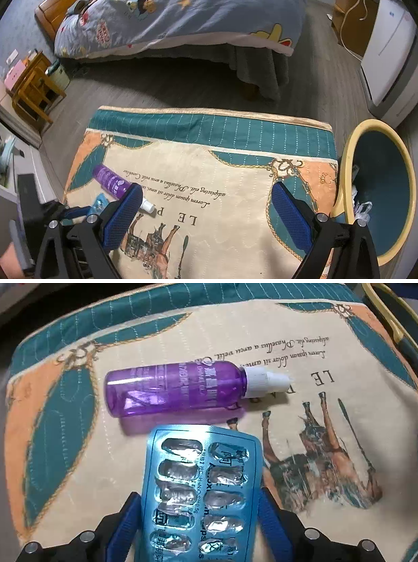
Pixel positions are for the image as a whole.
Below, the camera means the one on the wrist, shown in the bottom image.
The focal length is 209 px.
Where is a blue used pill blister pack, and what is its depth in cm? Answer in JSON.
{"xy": [201, 506], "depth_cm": 10.8}
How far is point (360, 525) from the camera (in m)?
0.12
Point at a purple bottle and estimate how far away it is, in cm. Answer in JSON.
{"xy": [177, 387], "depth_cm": 12.1}
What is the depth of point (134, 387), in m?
0.12
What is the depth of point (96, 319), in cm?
16.1
